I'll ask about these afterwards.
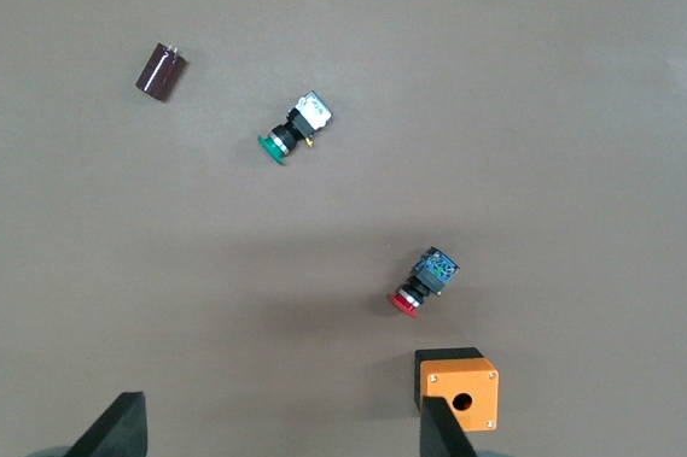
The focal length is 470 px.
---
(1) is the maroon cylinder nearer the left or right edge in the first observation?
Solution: Left
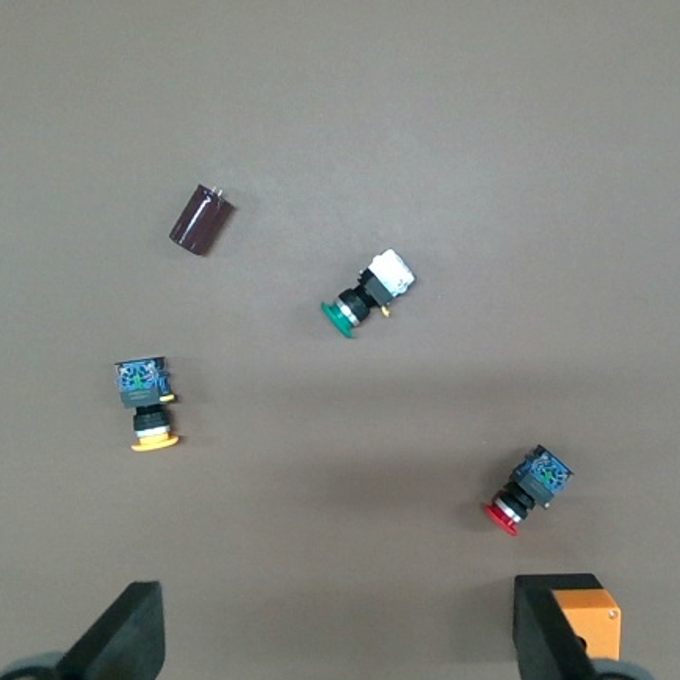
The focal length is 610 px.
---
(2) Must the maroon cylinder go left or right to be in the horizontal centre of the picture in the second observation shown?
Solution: Right
